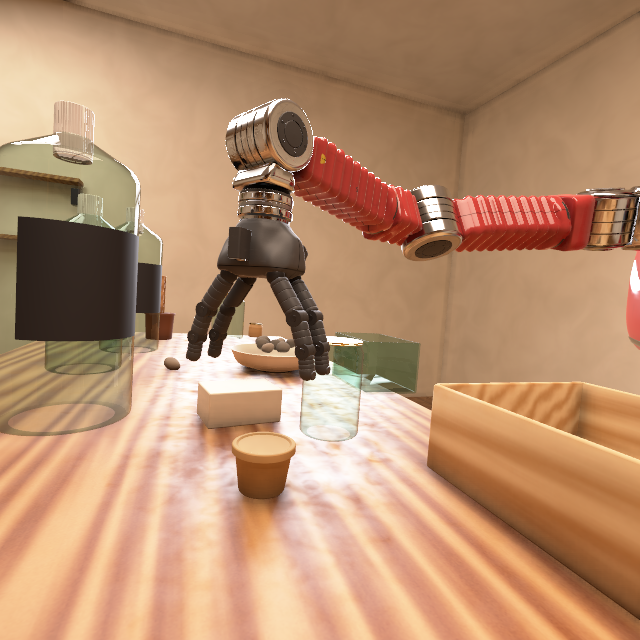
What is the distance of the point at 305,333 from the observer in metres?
0.383

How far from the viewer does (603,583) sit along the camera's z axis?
0.322m

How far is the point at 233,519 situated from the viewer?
391 mm

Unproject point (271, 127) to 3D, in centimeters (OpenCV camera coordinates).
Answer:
(-4.7, -18.8, 37.8)

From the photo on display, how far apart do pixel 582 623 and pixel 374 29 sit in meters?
3.590

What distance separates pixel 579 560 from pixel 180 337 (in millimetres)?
1661

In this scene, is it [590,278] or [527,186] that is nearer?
[590,278]

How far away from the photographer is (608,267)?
8.795 ft

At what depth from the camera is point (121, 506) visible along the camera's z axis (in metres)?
0.400

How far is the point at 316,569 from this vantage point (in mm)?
328

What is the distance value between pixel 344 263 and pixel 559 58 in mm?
2385

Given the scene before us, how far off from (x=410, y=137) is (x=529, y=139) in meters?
1.108

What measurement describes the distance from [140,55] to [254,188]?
3568 millimetres

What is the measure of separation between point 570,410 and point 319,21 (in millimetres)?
3297

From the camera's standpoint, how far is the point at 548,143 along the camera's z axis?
124.77 inches

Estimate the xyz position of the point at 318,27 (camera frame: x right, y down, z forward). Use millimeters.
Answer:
(-11, -2228, 2952)

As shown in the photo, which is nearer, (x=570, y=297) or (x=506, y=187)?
(x=570, y=297)

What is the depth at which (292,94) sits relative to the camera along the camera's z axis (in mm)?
3494

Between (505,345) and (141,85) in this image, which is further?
(505,345)

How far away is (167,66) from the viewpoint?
313.2cm

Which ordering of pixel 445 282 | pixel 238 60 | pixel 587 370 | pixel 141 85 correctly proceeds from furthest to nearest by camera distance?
pixel 445 282 > pixel 238 60 > pixel 141 85 > pixel 587 370

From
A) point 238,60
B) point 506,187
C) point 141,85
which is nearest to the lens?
point 141,85

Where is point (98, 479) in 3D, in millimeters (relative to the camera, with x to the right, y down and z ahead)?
(-258, 185, 451)
